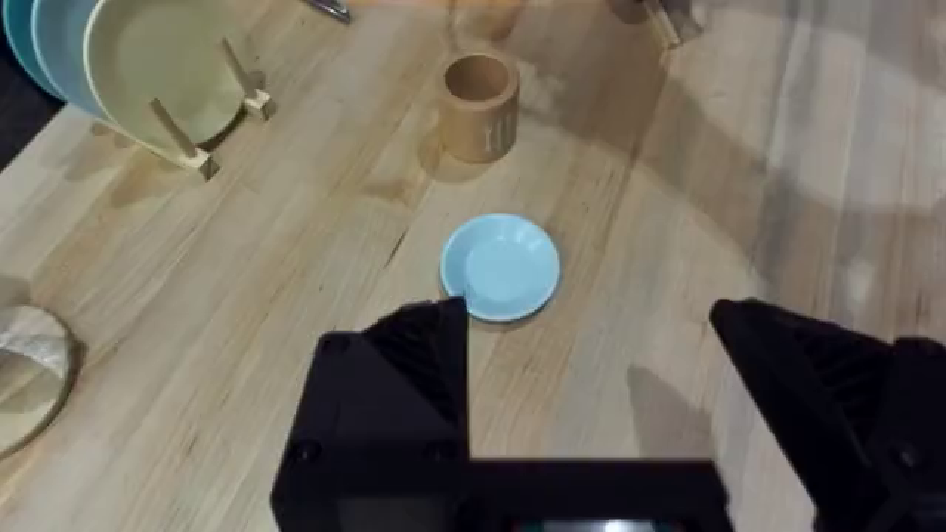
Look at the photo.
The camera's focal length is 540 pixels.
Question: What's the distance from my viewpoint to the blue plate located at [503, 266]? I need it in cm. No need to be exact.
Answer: 36 cm

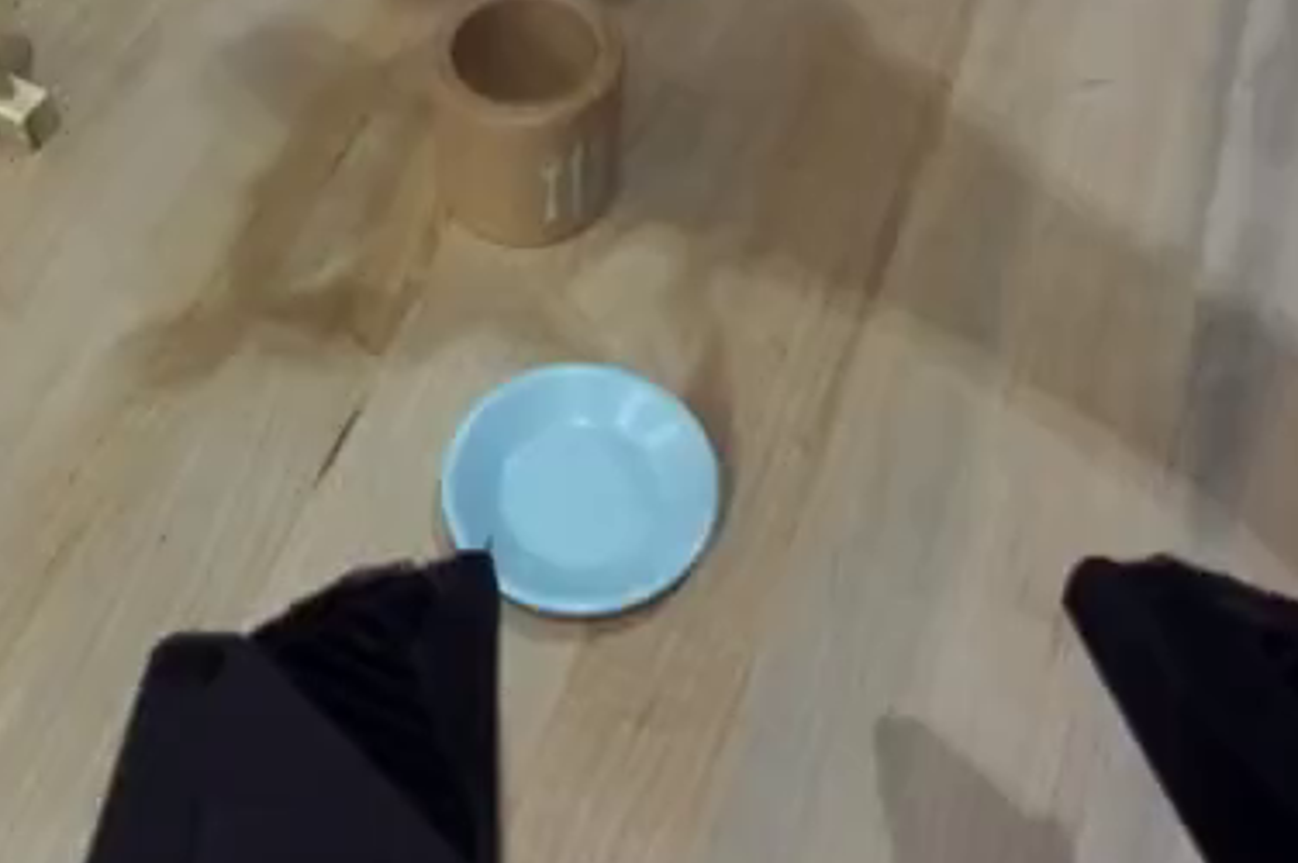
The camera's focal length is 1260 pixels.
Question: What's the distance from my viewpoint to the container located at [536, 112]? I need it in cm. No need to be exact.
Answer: 36 cm

